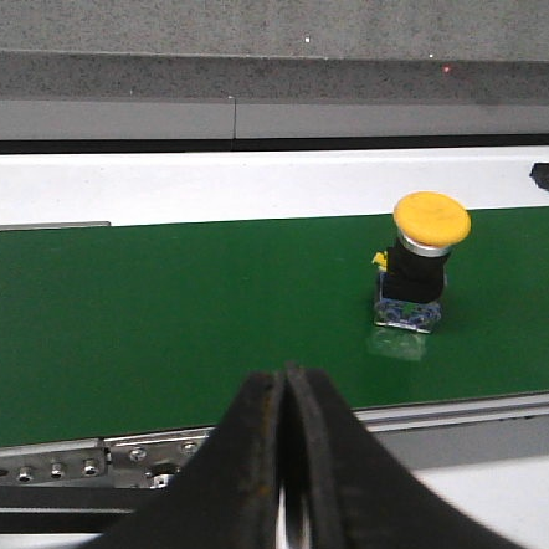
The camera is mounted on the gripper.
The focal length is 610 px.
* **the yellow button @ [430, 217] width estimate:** 4cm
